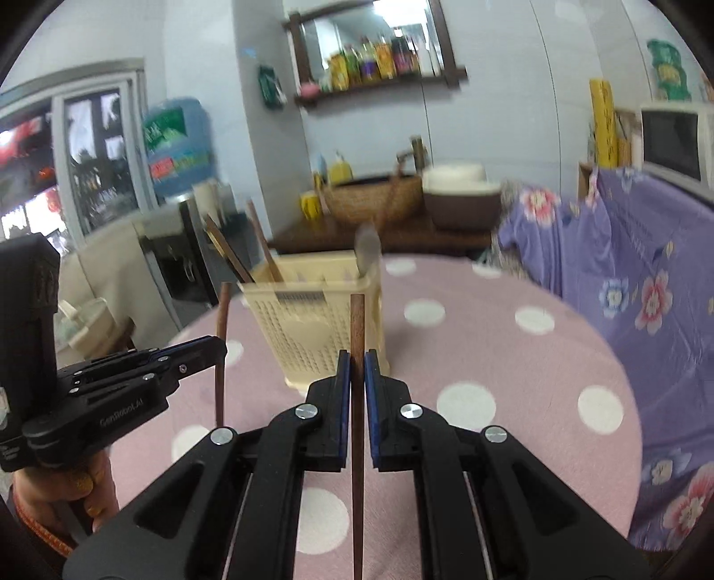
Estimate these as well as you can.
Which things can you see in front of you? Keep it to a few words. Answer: Table, basket, utensils, water jug, mirror, microwave, purple floral cloth.
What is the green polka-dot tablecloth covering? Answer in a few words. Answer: A table, but the tablecloth is pink.
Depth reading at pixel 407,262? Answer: 618 mm
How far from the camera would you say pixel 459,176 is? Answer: 643 mm
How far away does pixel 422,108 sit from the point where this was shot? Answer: 955 mm
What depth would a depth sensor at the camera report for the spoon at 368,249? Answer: 231 mm
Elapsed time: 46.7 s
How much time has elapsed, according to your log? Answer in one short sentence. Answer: The elapsed time is 46.7 s.
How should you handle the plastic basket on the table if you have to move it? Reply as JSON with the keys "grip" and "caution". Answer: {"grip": "hold it firmly by the rim", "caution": "keep it upright so the utensils don't fall out"}
